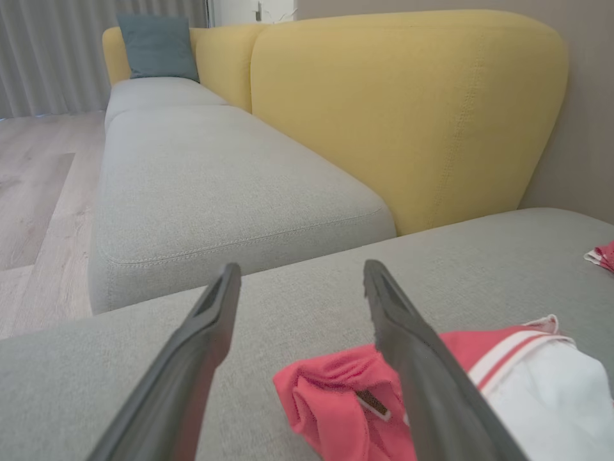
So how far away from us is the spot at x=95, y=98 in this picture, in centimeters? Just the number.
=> 286.0
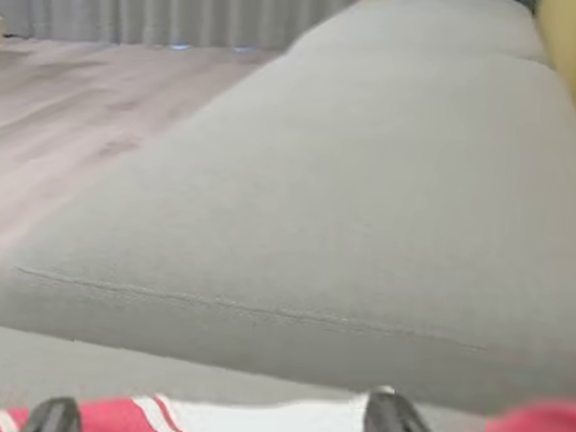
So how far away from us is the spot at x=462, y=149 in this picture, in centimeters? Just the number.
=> 81.2
